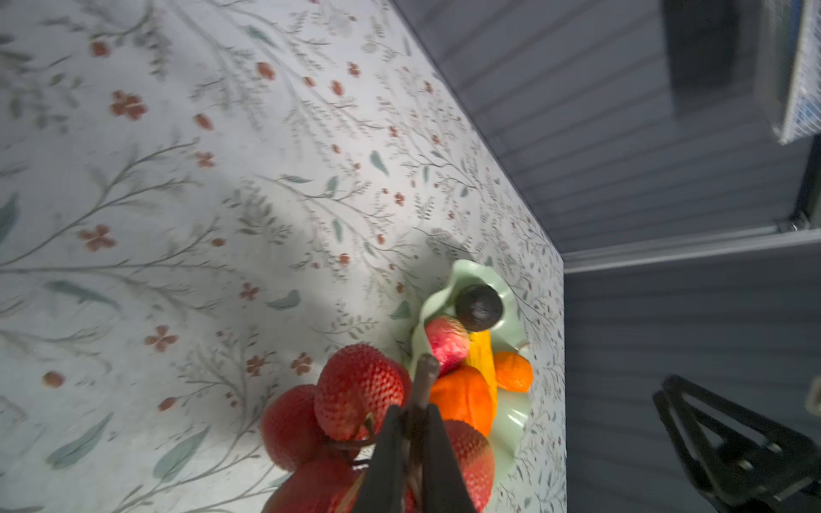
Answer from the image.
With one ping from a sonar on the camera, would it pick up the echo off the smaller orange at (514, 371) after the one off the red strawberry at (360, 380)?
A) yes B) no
A
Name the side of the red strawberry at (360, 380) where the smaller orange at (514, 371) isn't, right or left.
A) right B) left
B
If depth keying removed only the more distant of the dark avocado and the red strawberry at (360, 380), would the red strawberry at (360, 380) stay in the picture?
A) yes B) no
A
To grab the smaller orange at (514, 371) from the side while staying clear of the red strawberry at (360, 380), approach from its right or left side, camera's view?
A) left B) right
B
